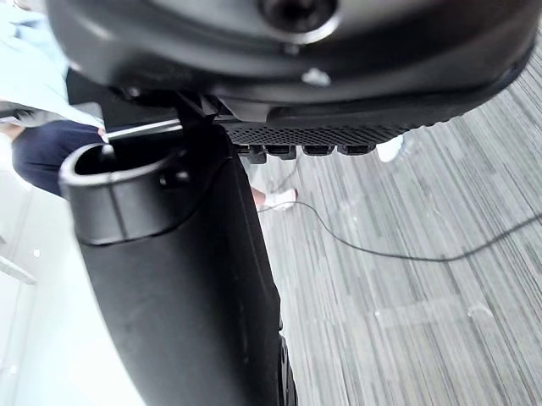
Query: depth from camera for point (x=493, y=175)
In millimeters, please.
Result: I'd say 633 millimeters.
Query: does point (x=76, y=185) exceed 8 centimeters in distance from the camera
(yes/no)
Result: no
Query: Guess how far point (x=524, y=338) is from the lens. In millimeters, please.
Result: It's 562 millimeters away.
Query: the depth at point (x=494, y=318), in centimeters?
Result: About 62.1 centimeters.
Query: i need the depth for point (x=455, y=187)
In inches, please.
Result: It's 28.2 inches away.
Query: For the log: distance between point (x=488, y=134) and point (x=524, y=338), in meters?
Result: Just about 0.488 meters.
